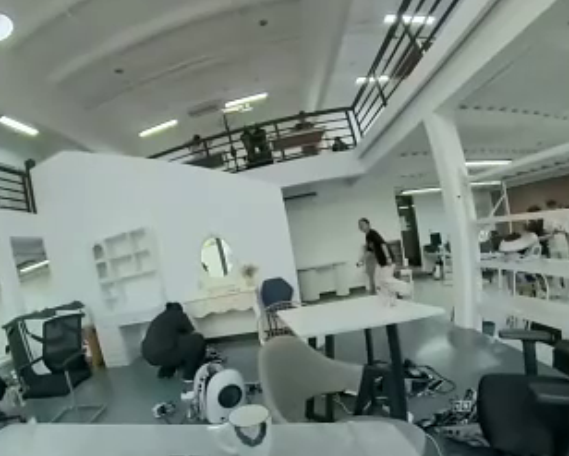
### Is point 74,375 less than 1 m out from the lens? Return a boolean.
false

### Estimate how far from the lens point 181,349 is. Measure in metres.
2.50

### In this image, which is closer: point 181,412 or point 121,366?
point 181,412

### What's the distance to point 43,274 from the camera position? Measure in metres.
4.72

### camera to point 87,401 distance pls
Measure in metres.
2.01

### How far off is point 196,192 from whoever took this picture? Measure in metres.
3.95

